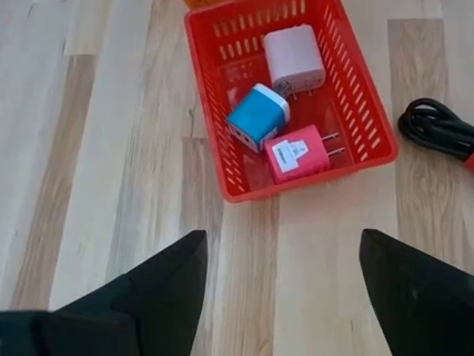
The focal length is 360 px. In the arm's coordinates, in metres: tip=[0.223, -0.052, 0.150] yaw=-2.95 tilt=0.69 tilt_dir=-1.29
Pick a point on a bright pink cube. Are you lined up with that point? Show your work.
Bright pink cube: at (299, 156)
Spot straight below the gripper: (286, 284)
Gap right in the picture ≈ 0.012 m
Gap up in the picture ≈ 0.086 m
Picture right, in the arm's axes = (cos(yaw), sin(yaw)) = (cos(-2.95), sin(-2.95)) = (-0.982, -0.190)
Picture up, in the arm's axes = (-sin(yaw), cos(yaw)) = (0.190, -0.982)
Move = gap right × picture right + gap up × picture up = 0.012 × (-0.982, -0.190) + 0.086 × (0.190, -0.982) = (0.005, -0.087) m
Goal = tip + move = (0.223, -0.052) + (0.005, -0.087) = (0.228, -0.139) m
Length of the move = √(0.005² + (-0.087)²) = 0.087 m
Lined up (within 0.02 m)? 0.087 ≥ 0.02, so no
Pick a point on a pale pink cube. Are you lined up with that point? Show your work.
Pale pink cube: at (291, 60)
Spot straight below the gripper: (286, 284)
Gap right in the picture ≈ 0.008 m
Gap up in the picture ≈ 0.169 m
Picture right, in the arm's axes = (cos(yaw), sin(yaw)) = (cos(-2.95), sin(-2.95)) = (-0.982, -0.190)
Picture up, in the arm's axes = (-sin(yaw), cos(yaw)) = (0.190, -0.982)
Move = gap right × picture right + gap up × picture up = 0.008 × (-0.982, -0.190) + 0.169 × (0.190, -0.982) = (0.024, -0.167) m
Goal = tip + move = (0.223, -0.052) + (0.024, -0.167) = (0.247, -0.219) m
Length of the move = √(0.024² + (-0.167)²) = 0.169 m
Lined up (within 0.02 m)? 0.169 ≥ 0.02, so no
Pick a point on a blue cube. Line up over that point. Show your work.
Blue cube: at (258, 117)
Spot straight below the gripper: (286, 284)
Gap right in the picture ≈ -0.019 m
Gap up in the picture ≈ 0.120 m
Picture right, in the arm's axes = (cos(yaw), sin(yaw)) = (cos(-2.95), sin(-2.95)) = (-0.982, -0.190)
Picture up, in the arm's axes = (-sin(yaw), cos(yaw)) = (0.190, -0.982)
Move = gap right × picture right + gap up × picture up = -0.019 × (-0.982, -0.190) + 0.120 × (0.190, -0.982) = (0.041, -0.114) m
Goal = tip + move = (0.223, -0.052) + (0.041, -0.114) = (0.264, -0.166) m
Length of the move = √(0.041² + (-0.114)²) = 0.121 m
Lined up before the move (within 0.02 m)? 0.121 ≥ 0.02, so no
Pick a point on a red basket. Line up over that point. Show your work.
Red basket: at (285, 86)
Spot straight below the gripper: (286, 284)
Gap right in the picture ≈ 0.004 m
Gap up in the picture ≈ 0.151 m
Picture right, in the arm's axes = (cos(yaw), sin(yaw)) = (cos(-2.95), sin(-2.95)) = (-0.982, -0.190)
Picture up, in the arm's axes = (-sin(yaw), cos(yaw)) = (0.190, -0.982)
Move = gap right × picture right + gap up × picture up = 0.004 × (-0.982, -0.190) + 0.151 × (0.190, -0.982) = (0.025, -0.149) m
Goal = tip + move = (0.223, -0.052) + (0.025, -0.149) = (0.248, -0.201) m
Length of the move = √(0.025² + (-0.149)²) = 0.151 m
Lined up before the move (within 0.02 m)? 0.151 ≥ 0.02, so no
